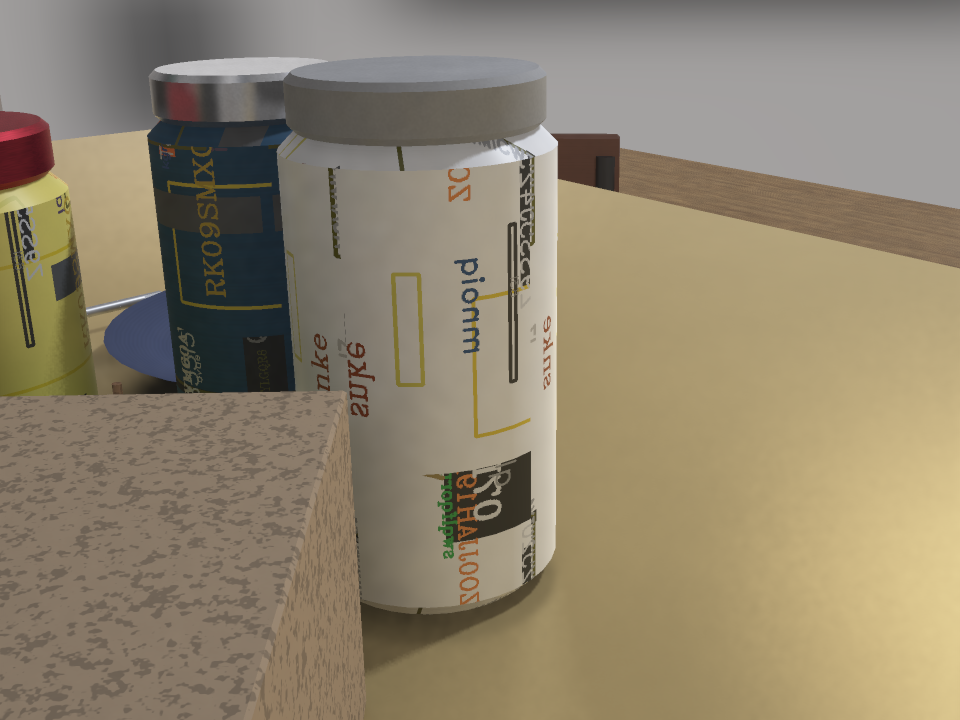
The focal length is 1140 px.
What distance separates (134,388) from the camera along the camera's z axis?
489mm

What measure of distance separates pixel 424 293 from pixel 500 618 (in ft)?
0.320

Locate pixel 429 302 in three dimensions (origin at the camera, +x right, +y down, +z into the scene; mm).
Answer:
(-13, -14, 283)

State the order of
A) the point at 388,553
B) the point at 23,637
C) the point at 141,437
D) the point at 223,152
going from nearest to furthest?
the point at 23,637
the point at 141,437
the point at 388,553
the point at 223,152

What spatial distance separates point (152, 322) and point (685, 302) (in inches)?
10.42

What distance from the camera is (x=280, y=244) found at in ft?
1.141

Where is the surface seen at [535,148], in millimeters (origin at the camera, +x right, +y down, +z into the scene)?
(14, -53, 288)

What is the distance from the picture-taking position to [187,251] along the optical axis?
351 mm

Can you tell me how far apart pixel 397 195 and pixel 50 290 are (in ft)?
0.371

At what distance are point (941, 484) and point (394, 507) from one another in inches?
7.88

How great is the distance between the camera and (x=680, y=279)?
2.059 ft

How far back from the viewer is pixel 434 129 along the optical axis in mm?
272

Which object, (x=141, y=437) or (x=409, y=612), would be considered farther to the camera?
(x=409, y=612)

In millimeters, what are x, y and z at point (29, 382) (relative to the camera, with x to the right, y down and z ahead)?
(-126, 6, 320)

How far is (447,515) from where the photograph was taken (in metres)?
0.304

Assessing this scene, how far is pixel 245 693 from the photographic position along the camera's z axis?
6.00 inches

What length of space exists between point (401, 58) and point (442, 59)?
0.042ft

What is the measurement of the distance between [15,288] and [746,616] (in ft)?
0.722

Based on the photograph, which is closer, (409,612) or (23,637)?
(23,637)

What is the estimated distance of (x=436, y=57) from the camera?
1.065 ft

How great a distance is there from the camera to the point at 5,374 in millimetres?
314

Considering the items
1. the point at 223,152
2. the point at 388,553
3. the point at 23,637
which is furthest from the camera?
the point at 223,152
